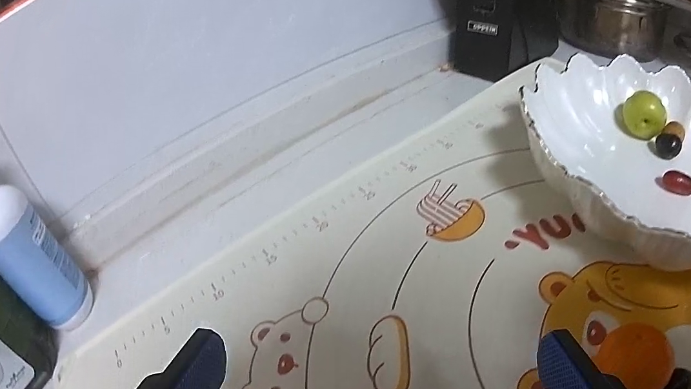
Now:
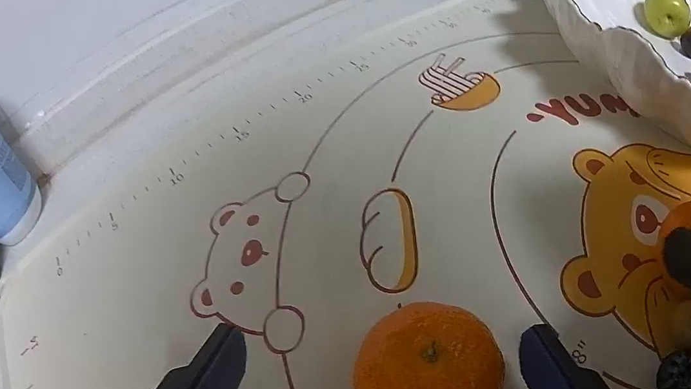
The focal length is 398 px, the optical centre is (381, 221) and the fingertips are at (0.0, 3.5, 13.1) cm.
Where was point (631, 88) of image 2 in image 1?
[590, 219]
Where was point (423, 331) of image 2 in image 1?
out of view
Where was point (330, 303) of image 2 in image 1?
out of view
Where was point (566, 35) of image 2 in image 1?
[539, 168]
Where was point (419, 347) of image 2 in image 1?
out of view
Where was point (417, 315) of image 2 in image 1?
out of view
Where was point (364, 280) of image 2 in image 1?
[370, 388]
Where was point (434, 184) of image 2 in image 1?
[425, 310]
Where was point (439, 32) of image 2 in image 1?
[436, 154]
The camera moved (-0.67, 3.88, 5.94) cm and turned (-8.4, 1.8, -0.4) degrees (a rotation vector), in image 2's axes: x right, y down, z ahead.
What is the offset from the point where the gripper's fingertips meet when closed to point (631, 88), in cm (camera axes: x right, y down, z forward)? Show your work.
Same point in image 1: (590, 219)
Lens distortion: too large to triangulate
Estimated depth ≈ 17.5 cm
Right of the camera ≈ 13.5 cm
Down from the camera ≈ -7.2 cm
Offset = (right, down, depth) − fingertips = (13.5, -7.2, 17.5) − (0.0, 3.5, 13.1) = (13.5, -10.7, 4.4) cm
Between the fingers? no
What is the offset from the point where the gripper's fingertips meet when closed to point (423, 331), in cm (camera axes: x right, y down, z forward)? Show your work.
Same point in image 1: out of view, so can't triangulate
Estimated depth ≈ 11.1 cm
Right of the camera = (x − centre x) × depth ÷ focal length = (423 − 381) × 11.1 ÷ 398 = 1.2 cm
Down from the camera = (y − centre y) × depth ÷ focal length = (331 − 221) × 11.1 ÷ 398 = 3.1 cm
Offset = (right, down, depth) − fingertips = (1.2, 3.1, 11.1) − (0.0, 3.5, 13.1) = (1.2, -0.4, -2.0) cm
Between the fingers? yes
